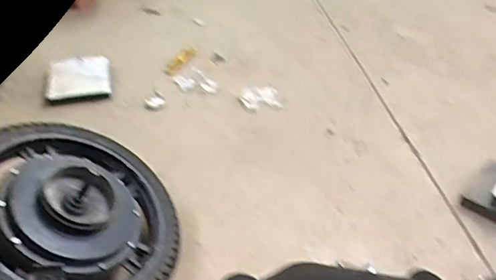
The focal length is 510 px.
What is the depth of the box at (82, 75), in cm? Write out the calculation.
Edges: (46, 81), (110, 74)
Physical span ≈ 17.7 cm
Span in pixels = √((110 - 46)² + (81 - 74)²) = 64 px
Depth = focal length × physical span / span in pixels = 510 × 17.7 / 64 = 141.0 cm
